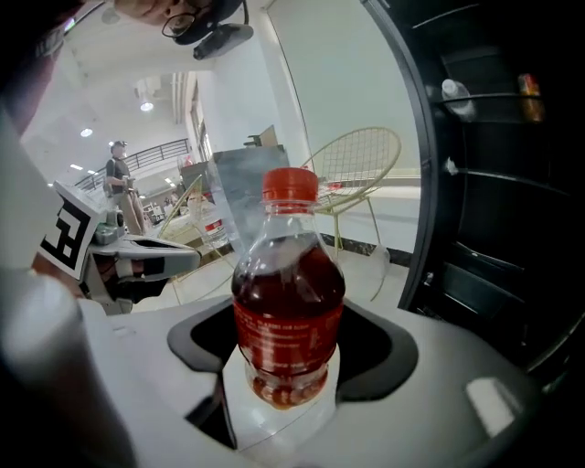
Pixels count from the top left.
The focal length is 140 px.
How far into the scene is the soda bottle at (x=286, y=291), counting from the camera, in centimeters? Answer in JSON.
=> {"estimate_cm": 5.1}
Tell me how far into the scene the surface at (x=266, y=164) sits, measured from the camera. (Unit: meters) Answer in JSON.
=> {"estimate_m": 0.874}
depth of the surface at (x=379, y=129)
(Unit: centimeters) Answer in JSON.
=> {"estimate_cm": 46.7}
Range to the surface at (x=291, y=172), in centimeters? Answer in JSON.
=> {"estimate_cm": 6.1}
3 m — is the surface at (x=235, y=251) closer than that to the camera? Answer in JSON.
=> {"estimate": true}
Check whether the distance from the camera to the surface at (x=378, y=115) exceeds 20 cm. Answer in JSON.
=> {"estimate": true}
